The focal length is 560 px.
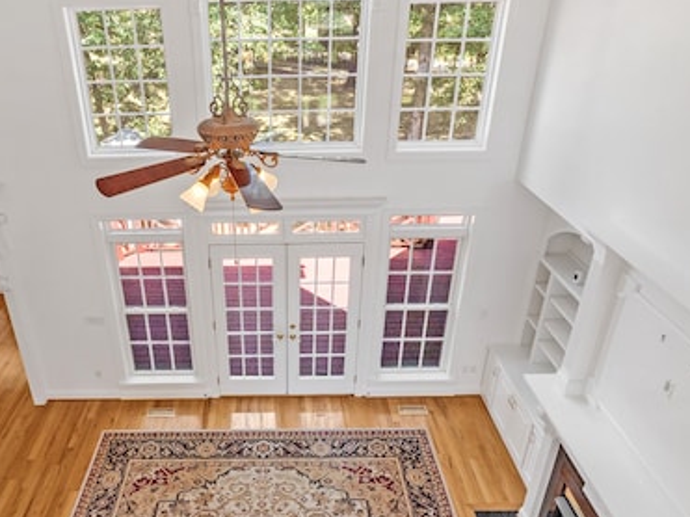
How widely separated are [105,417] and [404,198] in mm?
4294

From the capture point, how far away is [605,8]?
466cm

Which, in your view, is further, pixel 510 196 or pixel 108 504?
pixel 510 196

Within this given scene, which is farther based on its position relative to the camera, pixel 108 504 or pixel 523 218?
pixel 523 218

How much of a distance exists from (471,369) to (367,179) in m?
2.75

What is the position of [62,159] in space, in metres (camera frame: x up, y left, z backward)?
(1.00, 2.85, -5.43)

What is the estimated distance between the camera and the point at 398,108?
5.75m

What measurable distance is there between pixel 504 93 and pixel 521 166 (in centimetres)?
74

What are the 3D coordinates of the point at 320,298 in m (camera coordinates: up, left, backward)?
(-0.47, 0.30, -6.55)

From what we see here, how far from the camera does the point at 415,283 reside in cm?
707

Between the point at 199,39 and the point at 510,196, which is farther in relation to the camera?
the point at 510,196

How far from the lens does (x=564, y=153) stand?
5.20 metres

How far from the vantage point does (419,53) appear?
564cm

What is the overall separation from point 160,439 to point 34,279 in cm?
229

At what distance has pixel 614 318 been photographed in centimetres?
458

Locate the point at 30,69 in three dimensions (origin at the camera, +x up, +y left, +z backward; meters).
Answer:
(1.77, 2.96, -5.09)

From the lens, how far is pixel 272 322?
655 cm

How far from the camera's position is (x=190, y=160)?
9.34ft

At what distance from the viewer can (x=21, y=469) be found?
548 cm

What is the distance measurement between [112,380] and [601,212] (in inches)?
214

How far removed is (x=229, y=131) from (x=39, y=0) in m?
3.51
